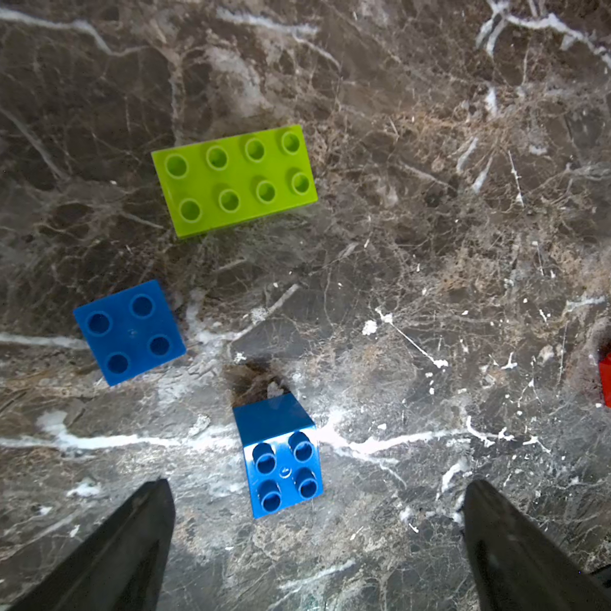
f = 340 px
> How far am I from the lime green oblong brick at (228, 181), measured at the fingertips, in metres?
roughly 0.116 m
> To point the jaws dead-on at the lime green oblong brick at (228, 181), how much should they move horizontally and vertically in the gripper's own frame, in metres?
0.036 m left, then 0.067 m up
